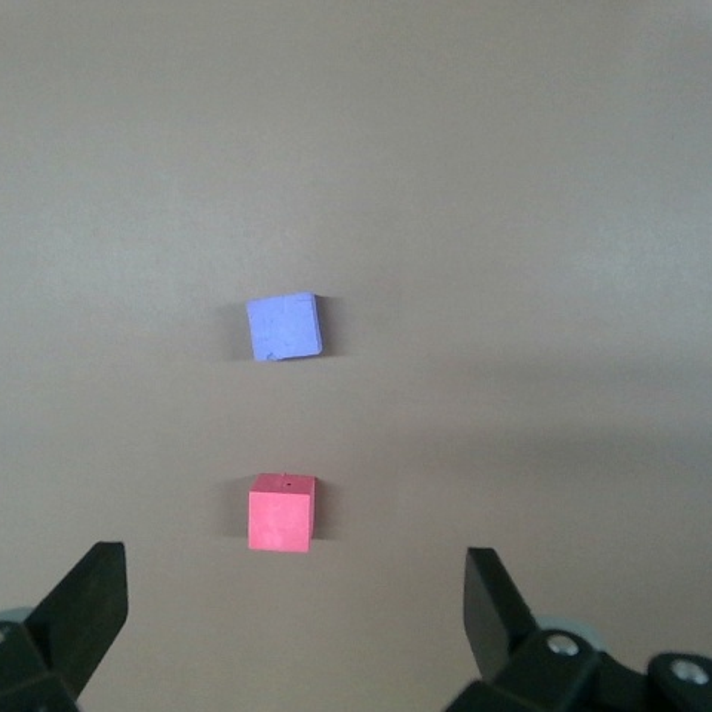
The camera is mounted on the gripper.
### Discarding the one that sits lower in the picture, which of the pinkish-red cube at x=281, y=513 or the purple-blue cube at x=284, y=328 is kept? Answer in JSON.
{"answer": "the purple-blue cube"}

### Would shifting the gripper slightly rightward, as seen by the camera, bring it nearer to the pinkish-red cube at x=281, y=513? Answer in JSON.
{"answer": "no"}

